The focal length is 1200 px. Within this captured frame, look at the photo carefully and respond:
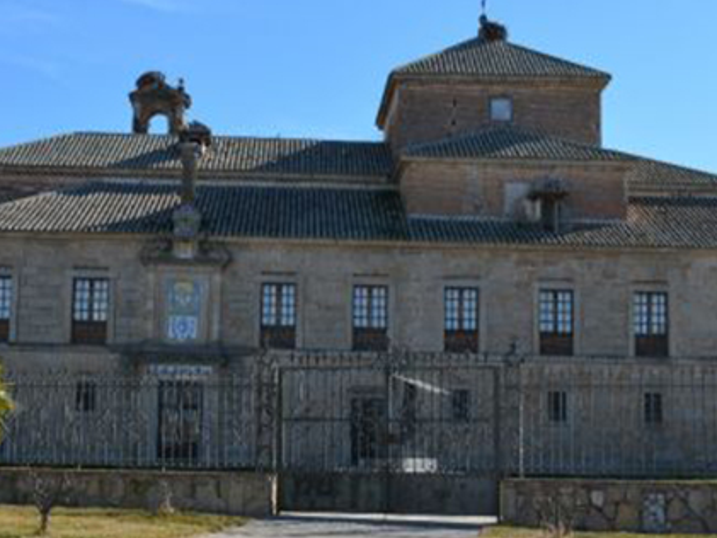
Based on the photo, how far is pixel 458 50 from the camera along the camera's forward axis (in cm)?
4506

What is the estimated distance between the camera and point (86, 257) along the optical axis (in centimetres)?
3637

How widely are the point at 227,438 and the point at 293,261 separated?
7.97 metres

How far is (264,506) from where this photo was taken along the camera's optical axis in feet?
61.8

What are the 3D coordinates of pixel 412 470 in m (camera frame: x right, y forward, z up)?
(0.93, 20.46, -3.44)

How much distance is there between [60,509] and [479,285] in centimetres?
2037

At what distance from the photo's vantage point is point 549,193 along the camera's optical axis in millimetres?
37437

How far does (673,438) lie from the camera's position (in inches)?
1391

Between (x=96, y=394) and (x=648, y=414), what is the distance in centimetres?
1705

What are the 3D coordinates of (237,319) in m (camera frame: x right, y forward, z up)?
(-3.65, 36.20, -1.51)

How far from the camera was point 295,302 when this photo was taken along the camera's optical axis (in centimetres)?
3649

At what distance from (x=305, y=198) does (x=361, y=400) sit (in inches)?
417

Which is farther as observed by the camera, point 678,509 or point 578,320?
point 578,320

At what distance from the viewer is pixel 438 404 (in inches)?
1288

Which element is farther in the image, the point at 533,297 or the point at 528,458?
the point at 533,297

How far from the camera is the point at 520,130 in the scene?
4166cm

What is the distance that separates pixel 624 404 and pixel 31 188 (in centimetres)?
2097

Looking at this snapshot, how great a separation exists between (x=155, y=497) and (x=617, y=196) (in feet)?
76.7

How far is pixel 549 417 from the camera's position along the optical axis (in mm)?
33627

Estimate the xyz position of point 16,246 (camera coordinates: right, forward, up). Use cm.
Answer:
(-1038, 3634, 70)

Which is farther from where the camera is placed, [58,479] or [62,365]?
[62,365]

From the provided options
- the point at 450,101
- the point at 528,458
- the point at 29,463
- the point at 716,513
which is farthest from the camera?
the point at 450,101

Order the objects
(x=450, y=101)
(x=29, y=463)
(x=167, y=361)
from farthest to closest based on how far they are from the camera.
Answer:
(x=450, y=101), (x=167, y=361), (x=29, y=463)
